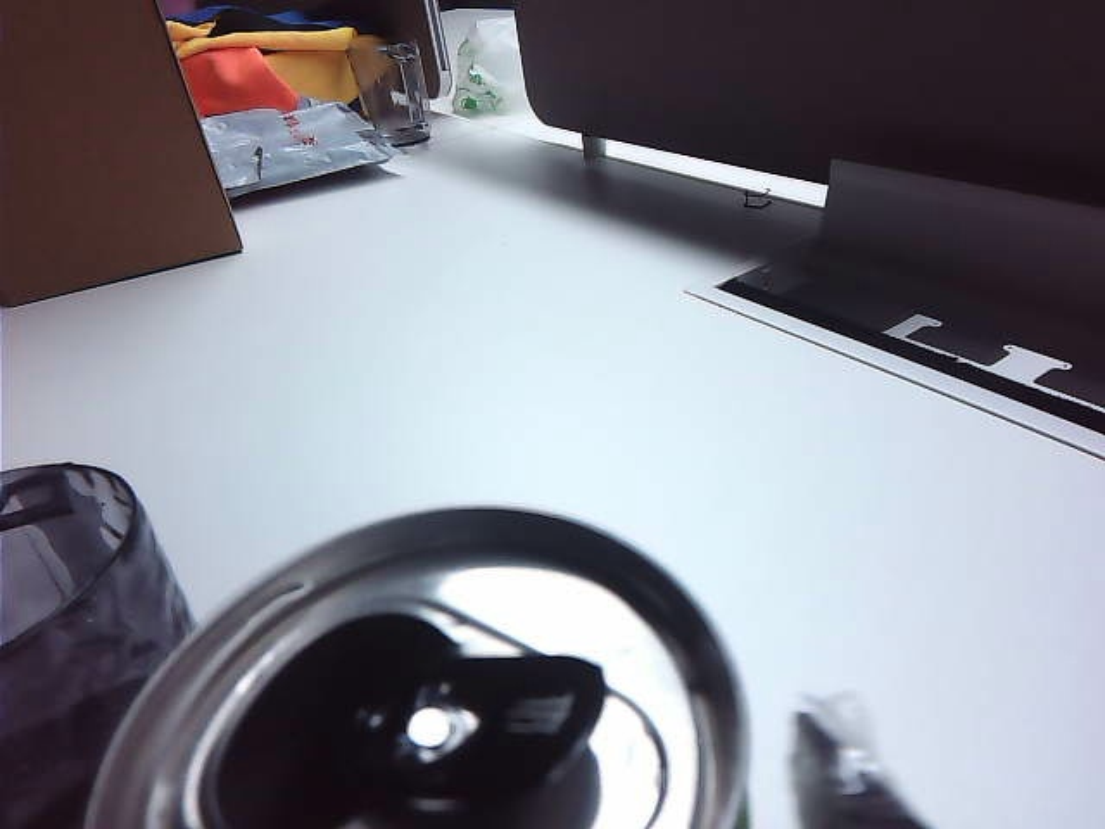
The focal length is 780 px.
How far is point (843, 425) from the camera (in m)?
0.34
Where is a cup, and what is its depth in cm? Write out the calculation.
Location: (389, 76)
Edges: (381, 45), (403, 143)
Size in pixels = sqrt((403 - 381)^2 + (143 - 45)^2) = 100 px
Physical size: about 10.5 cm
Depth = focal length * physical size / size in pixels = 780 * 10.5 / 100 = 81.9 cm
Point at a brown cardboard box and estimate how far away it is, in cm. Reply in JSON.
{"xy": [113, 197], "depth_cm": 57.5}
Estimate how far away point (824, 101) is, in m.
0.49
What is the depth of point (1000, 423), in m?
0.33
